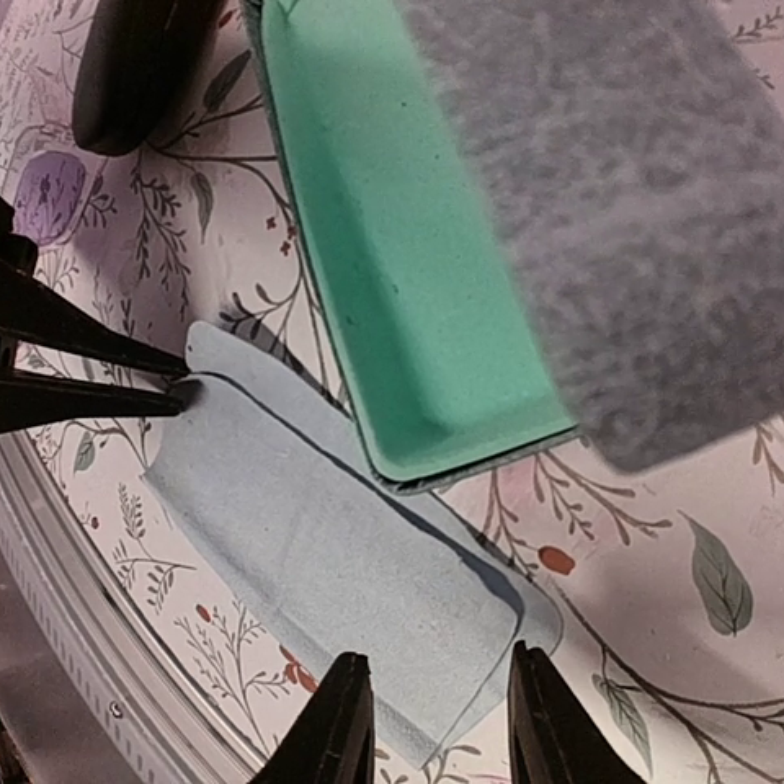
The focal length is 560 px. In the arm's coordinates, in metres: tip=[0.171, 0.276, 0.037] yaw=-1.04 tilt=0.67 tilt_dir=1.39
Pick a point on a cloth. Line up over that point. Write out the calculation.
Cloth: at (332, 539)
Going straight down, the gripper lands at: (507, 614)
Gap right in the picture ≈ -0.050 m
Gap up in the picture ≈ 0.011 m
Picture right, in the arm's axes = (cos(yaw), sin(yaw)) = (cos(-1.04), sin(-1.04)) = (0.506, -0.862)
Picture up, in the arm's axes = (-sin(yaw), cos(yaw)) = (0.862, 0.506)
Move = gap right · picture right + gap up · picture up = -0.050 · (0.506, -0.862) + 0.011 · (0.862, 0.506) = (-0.016, 0.049) m
Goal = tip + move = (0.171, 0.276) + (-0.016, 0.049) = (0.155, 0.325) m
Length of the move = √((-0.016)² + 0.049²) = 0.052 m
Lined up to begin with (within 0.02 m)? 0.052 ≥ 0.02, so no
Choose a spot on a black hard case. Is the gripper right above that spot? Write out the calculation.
Black hard case: at (136, 67)
Going straight down, the gripper lands at: (507, 614)
Gap right in the picture ≈ -0.114 m
Gap up in the picture ≈ 0.163 m
Picture right, in the arm's axes = (cos(yaw), sin(yaw)) = (cos(-1.04), sin(-1.04)) = (0.506, -0.862)
Picture up, in the arm's axes = (-sin(yaw), cos(yaw)) = (0.862, 0.506)
Move = gap right · picture right + gap up · picture up = -0.114 · (0.506, -0.862) + 0.163 · (0.862, 0.506) = (0.083, 0.181) m
Goal = tip + move = (0.171, 0.276) + (0.083, 0.181) = (0.254, 0.457) m
Length of the move = √(0.083² + 0.181²) = 0.199 m
Lined up (within 0.02 m)? 0.199 ≥ 0.02, so no
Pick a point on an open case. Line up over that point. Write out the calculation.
Open case: at (397, 263)
Going straight down, the gripper lands at: (507, 614)
Gap right in the picture ≈ -0.025 m
Gap up in the picture ≈ 0.081 m
Picture right, in the arm's axes = (cos(yaw), sin(yaw)) = (cos(-1.04), sin(-1.04)) = (0.506, -0.862)
Picture up, in the arm's axes = (-sin(yaw), cos(yaw)) = (0.862, 0.506)
Move = gap right · picture right + gap up · picture up = -0.025 · (0.506, -0.862) + 0.081 · (0.862, 0.506) = (0.057, 0.063) m
Goal = tip + move = (0.171, 0.276) + (0.057, 0.063) = (0.228, 0.339) m
Length of the move = √(0.057² + 0.063²) = 0.085 m
Lined up to begin with (within 0.02 m)? 0.085 ≥ 0.02, so no
